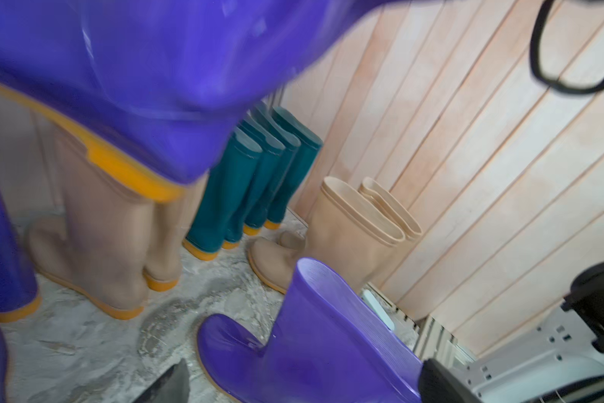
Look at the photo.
### Is the boot located at (321, 348) beyond where the jaws end up after a 0.2 m advance along their pointing direction? Return a boolean.
false

### Should the hand be moved left or right to match up with the boot located at (321, 348)?
right

